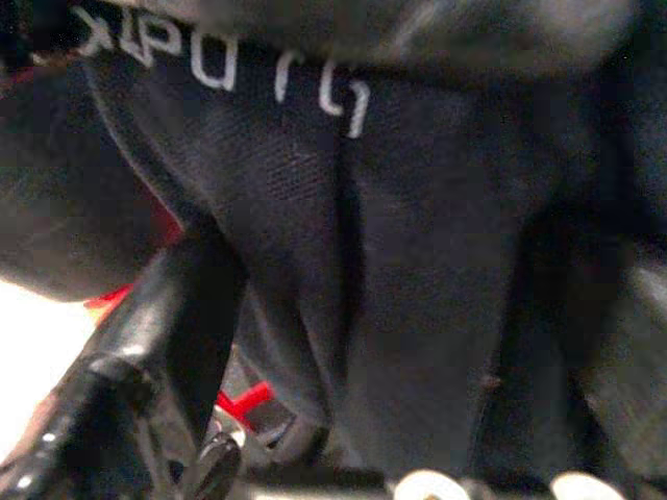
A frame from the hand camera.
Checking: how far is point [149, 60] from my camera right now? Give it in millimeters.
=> 67
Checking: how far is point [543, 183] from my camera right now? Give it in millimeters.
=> 77
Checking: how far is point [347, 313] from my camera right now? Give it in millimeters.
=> 90
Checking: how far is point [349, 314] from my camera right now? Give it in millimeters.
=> 91
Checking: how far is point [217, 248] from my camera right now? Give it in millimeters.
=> 75
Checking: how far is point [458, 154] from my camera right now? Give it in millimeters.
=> 66
